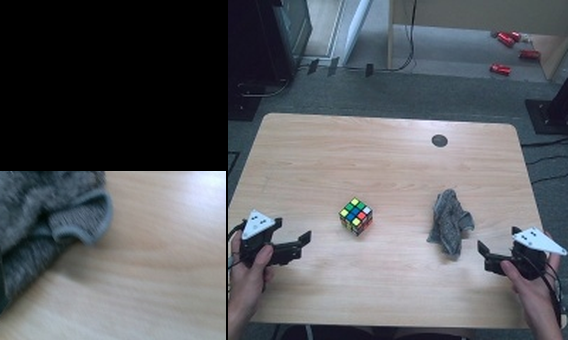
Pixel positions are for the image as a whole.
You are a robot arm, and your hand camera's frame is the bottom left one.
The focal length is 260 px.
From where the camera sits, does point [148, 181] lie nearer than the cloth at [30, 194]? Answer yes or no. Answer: No.
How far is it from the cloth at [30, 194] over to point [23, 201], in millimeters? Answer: I'd say 7 mm.
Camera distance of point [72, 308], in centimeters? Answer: I'd estimate 17.1 cm.
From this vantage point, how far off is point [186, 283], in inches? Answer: Estimated at 7.2 in.
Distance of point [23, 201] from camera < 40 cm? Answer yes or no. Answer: Yes.
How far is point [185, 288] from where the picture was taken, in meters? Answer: Roughly 0.181 m from the viewpoint.
